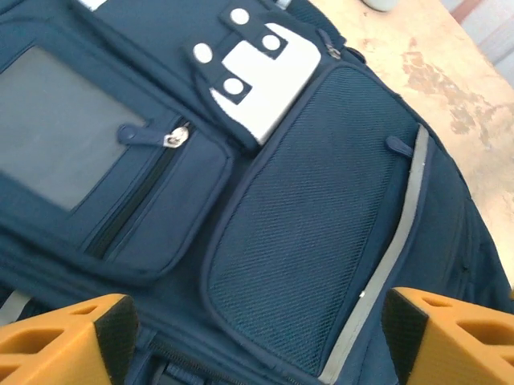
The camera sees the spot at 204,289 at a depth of 17.6 centimeters.
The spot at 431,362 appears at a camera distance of 7.0 centimeters.
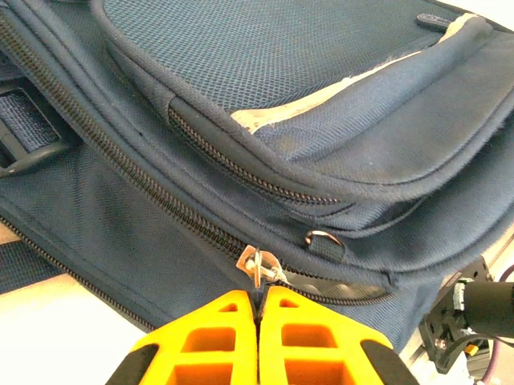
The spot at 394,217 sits 12.1 centimeters from the camera.
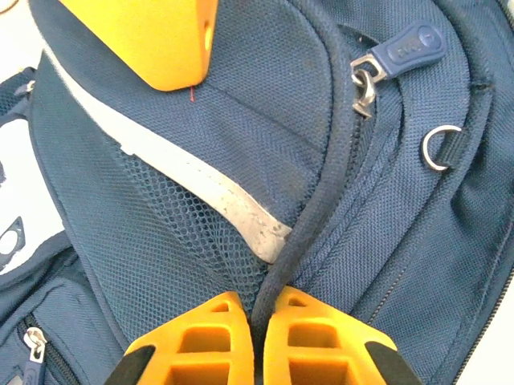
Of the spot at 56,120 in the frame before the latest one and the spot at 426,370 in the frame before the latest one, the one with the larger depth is the spot at 426,370 in the frame before the latest one.
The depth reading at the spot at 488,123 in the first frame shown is 45.9 centimeters.
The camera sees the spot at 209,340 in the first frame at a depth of 17.5 centimeters.
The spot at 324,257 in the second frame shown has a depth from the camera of 10.5 centimeters.
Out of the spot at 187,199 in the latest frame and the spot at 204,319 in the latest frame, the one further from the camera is the spot at 187,199 in the latest frame.
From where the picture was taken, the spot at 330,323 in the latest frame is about 7.0 centimeters away.
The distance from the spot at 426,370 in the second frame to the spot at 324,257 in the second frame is 34.1 centimeters.
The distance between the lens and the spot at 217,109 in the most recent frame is 9.1 centimeters.
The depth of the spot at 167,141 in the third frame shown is 9.1 centimeters.
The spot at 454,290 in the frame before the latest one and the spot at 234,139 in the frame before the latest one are 41.6 centimeters apart.
